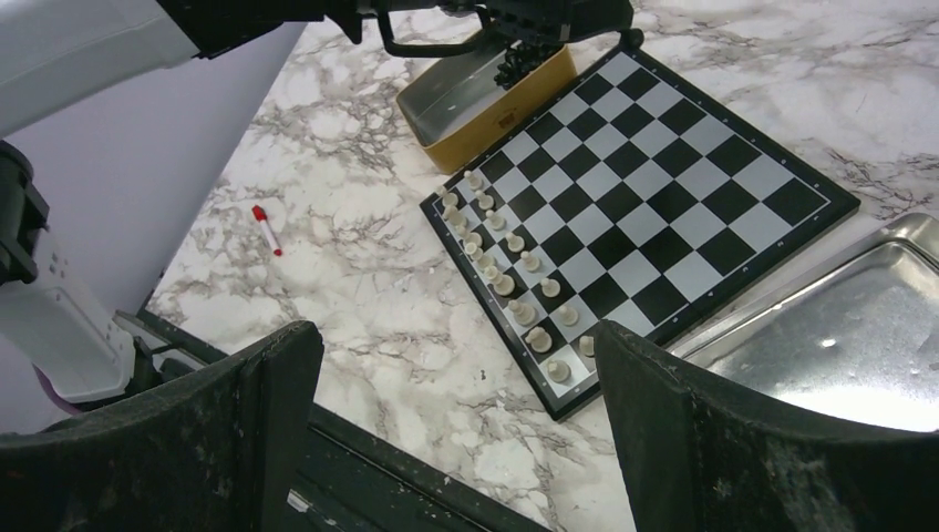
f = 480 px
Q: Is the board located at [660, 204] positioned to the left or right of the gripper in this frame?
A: Right
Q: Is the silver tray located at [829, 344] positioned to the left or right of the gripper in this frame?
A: Right
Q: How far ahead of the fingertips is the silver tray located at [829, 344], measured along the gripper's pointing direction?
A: 9.3 centimeters
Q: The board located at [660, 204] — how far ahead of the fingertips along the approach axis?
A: 22.9 centimeters
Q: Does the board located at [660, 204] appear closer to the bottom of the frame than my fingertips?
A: No
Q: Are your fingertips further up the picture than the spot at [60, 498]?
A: Yes
